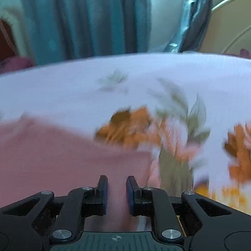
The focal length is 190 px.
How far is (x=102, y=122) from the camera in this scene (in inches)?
9.55

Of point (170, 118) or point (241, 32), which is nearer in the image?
point (170, 118)

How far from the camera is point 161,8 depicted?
948mm

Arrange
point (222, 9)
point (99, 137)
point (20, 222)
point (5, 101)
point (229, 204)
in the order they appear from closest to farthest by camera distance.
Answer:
point (20, 222) < point (229, 204) < point (99, 137) < point (5, 101) < point (222, 9)

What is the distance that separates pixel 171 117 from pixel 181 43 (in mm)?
921

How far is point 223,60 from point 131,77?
8.90 inches

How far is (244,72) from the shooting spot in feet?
1.048

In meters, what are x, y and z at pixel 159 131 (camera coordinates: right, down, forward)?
(0.042, 0.007, 0.225)

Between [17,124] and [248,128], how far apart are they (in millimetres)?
340

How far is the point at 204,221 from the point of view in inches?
2.34

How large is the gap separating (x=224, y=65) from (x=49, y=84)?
36.2 cm

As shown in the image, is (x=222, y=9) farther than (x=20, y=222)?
Yes

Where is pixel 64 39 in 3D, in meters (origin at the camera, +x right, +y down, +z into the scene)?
(-0.388, -0.567, 1.063)

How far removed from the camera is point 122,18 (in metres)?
0.948

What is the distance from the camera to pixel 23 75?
380 millimetres

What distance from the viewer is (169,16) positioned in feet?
3.209

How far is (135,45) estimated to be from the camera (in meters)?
1.052

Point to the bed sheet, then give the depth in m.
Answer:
[241, 103], 0.252 m
